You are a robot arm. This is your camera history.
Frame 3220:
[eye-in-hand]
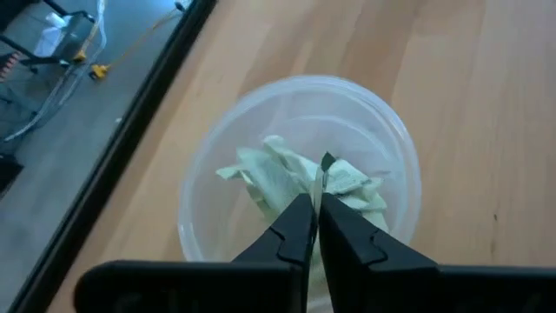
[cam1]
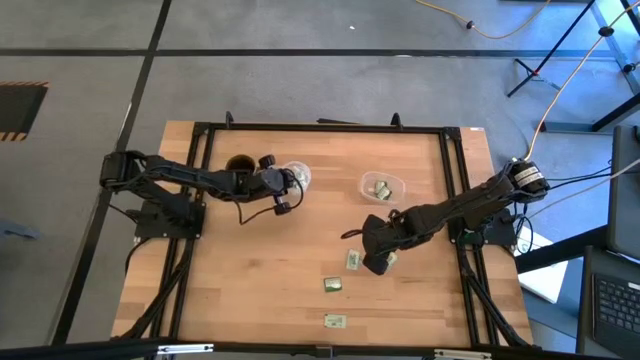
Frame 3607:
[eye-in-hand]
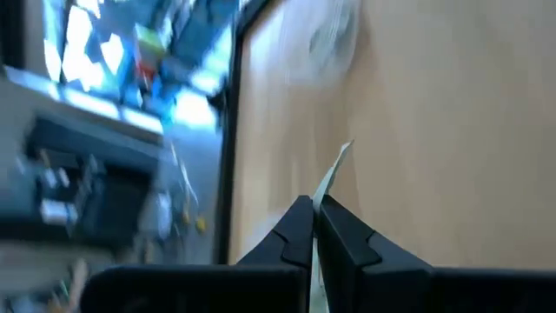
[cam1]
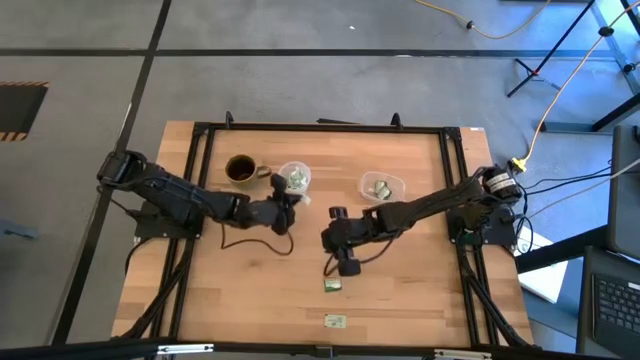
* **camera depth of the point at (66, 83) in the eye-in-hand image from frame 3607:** 3619 mm
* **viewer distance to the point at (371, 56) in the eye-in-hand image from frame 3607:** 291 mm
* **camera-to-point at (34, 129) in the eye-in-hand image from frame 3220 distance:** 2258 mm
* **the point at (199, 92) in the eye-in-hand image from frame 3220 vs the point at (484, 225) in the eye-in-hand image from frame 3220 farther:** the point at (199, 92) in the eye-in-hand image from frame 3220
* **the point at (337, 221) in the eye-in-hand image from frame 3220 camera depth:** 80 mm
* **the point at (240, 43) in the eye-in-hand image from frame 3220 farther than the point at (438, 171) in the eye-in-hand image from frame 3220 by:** 130 mm
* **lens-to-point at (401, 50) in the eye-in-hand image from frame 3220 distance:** 220 mm
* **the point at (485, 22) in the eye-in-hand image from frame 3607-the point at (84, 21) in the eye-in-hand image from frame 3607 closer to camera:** the point at (485, 22) in the eye-in-hand image from frame 3607
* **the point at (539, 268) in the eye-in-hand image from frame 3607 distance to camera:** 142 mm
